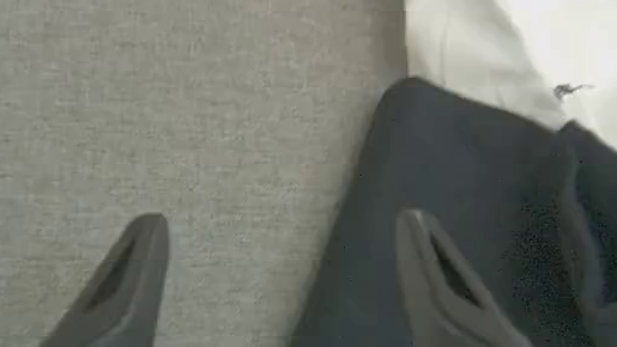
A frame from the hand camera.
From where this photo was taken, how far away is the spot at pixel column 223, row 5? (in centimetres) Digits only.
20.8
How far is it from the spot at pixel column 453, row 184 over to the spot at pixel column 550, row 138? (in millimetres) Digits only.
36
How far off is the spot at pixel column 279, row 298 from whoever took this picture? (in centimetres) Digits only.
17.9
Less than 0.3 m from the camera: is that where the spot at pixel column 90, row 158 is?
yes
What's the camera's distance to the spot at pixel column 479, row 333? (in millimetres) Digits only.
85
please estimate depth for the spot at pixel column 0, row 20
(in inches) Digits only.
6.9
